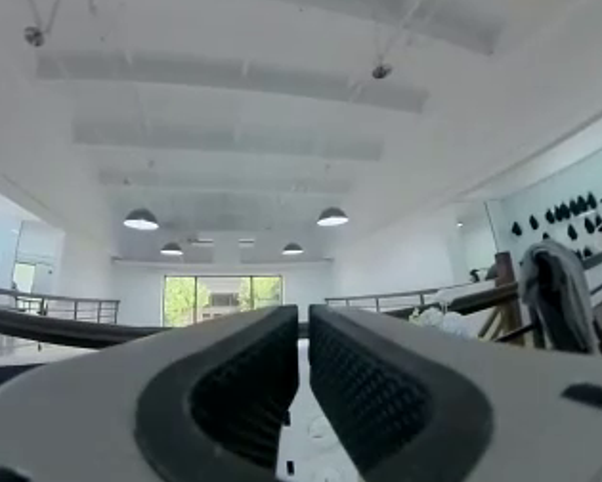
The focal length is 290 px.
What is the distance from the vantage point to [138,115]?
11.918ft

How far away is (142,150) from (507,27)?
218.38 inches

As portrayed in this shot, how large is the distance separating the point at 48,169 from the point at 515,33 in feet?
22.139

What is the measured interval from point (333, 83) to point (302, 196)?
3.074 meters

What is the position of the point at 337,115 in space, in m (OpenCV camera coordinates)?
(0.562, -1.855, 4.002)

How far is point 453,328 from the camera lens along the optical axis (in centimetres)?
47.4

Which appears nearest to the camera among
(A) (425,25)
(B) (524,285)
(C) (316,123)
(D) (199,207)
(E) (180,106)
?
(B) (524,285)

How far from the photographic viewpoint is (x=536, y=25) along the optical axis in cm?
213.3

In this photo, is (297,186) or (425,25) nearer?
(425,25)

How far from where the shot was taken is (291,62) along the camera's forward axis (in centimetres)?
294.0

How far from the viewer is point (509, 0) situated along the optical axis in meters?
1.888

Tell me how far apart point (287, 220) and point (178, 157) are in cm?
321.3

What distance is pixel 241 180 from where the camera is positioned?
559.4 cm

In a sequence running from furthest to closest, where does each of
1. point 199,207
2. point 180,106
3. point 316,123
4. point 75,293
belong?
1. point 199,207
2. point 75,293
3. point 316,123
4. point 180,106

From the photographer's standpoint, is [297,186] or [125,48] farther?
[297,186]

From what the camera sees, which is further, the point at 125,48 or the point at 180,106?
the point at 180,106

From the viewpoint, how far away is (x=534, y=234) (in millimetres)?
4120

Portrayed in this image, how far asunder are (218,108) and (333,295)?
16.961ft

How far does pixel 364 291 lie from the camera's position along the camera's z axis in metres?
6.464

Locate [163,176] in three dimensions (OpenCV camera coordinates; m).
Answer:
(-2.697, -1.148, 5.201)

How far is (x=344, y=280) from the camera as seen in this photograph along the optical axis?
702.4cm

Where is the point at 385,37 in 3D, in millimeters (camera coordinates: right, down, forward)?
(964, -2183, 2556)

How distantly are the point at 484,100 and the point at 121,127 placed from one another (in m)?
5.388
